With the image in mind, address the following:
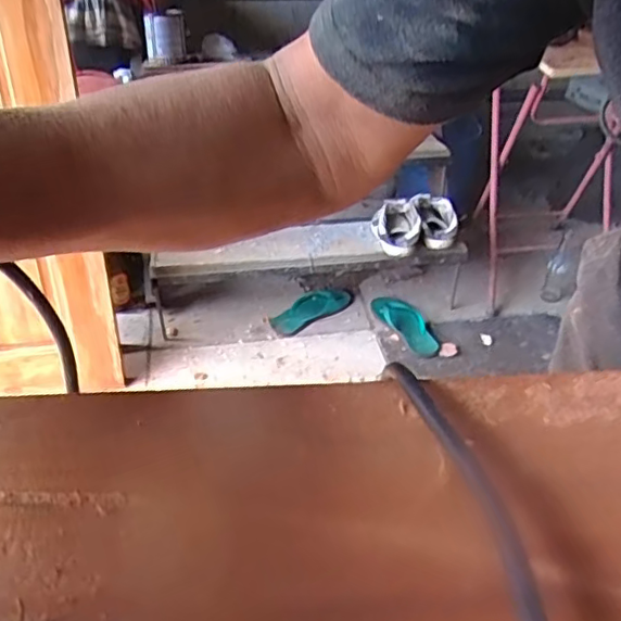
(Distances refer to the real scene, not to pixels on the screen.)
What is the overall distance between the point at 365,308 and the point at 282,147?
1.49 meters

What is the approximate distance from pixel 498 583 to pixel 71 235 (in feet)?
0.76

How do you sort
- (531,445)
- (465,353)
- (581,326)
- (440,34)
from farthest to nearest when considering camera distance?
1. (465,353)
2. (581,326)
3. (440,34)
4. (531,445)

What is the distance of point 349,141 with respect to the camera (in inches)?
13.86

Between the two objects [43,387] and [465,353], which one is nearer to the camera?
[43,387]

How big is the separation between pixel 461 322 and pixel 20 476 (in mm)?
1628

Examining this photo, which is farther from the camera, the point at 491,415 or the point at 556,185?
the point at 556,185

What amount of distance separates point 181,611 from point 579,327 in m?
0.53

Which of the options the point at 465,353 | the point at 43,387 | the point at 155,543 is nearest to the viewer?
the point at 155,543

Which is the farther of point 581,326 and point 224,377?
point 224,377

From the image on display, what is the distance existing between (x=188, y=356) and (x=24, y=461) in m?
1.40

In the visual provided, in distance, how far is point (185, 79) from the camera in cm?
33.6

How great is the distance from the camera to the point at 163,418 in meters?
0.26

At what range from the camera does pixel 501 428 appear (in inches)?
10.39

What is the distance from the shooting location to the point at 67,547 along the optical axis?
215 mm

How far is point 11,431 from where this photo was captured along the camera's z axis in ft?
0.83

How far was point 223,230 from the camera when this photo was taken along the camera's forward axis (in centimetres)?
34.9

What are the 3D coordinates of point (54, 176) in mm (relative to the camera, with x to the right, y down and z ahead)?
(-113, -59, 283)

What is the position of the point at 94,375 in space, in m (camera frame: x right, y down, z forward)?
(-0.512, 0.153, 1.518)

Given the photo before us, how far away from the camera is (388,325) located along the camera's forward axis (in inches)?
69.55

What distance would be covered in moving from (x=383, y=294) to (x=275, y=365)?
0.43 metres

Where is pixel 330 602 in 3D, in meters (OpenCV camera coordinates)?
(0.006, 0.093, 0.204)

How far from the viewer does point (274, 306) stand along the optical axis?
1.82m
